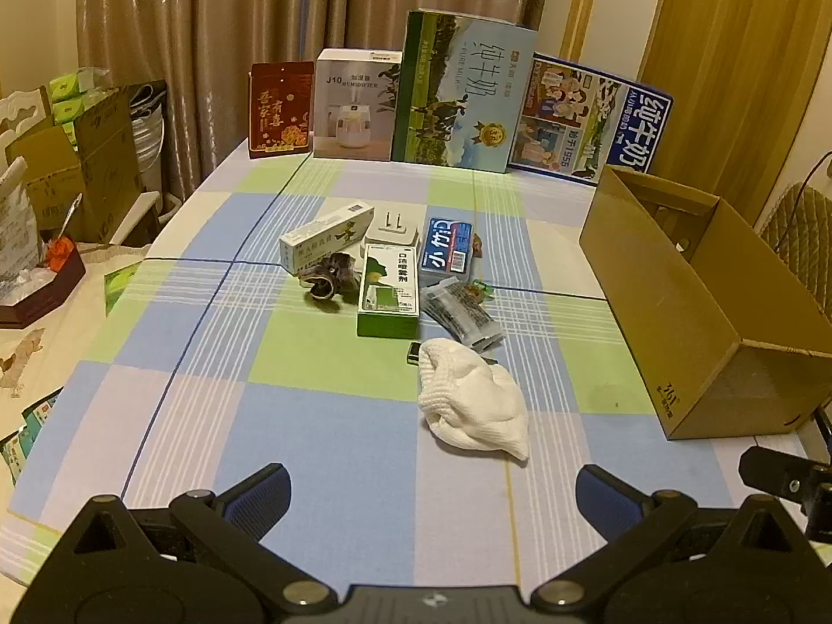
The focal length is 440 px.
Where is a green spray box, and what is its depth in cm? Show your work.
Location: (388, 301)
Edge pixels: (360, 289), (418, 292)
Size in the image = sqrt((418 - 360)^2 + (292 - 289)^2) = 58 px
Actual size ≈ 5.4 cm
Distance from the camera = focal length * actual size / size in the image = 440 * 5.4 / 58 = 41.0 cm
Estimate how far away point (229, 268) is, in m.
0.45
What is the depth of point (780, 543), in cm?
6.2
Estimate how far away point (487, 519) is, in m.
0.29
